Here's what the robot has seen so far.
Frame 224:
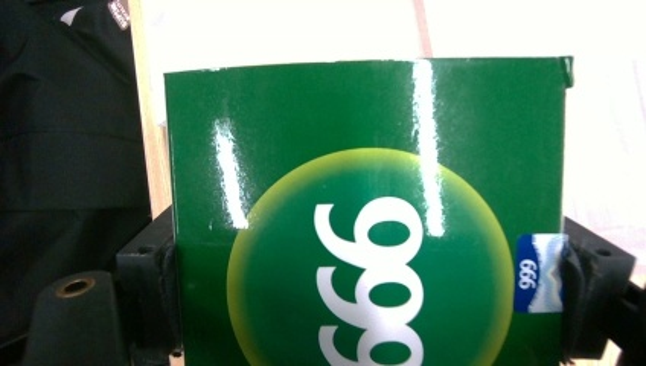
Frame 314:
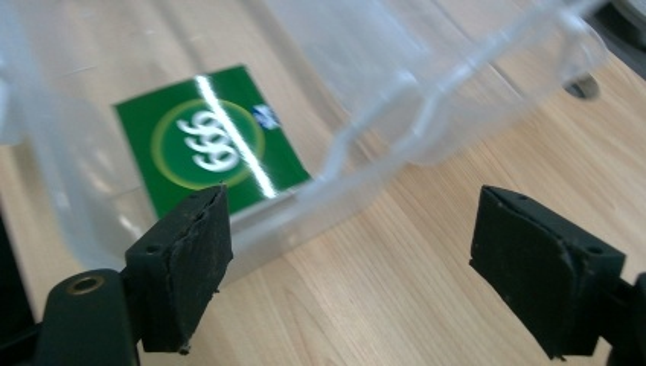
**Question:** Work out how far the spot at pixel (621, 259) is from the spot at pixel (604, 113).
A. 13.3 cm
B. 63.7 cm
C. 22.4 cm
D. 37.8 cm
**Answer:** D

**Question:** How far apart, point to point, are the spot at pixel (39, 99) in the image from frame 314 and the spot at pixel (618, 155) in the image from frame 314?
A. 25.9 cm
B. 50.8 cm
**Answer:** B

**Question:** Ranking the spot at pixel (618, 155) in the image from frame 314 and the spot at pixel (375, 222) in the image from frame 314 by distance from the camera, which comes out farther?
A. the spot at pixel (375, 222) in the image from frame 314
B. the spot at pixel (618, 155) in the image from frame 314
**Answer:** B

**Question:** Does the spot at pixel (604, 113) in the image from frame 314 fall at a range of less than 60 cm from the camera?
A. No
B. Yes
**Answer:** B

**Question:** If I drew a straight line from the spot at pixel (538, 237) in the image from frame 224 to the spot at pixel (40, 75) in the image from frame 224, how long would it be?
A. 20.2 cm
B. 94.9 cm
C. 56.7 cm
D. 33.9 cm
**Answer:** D

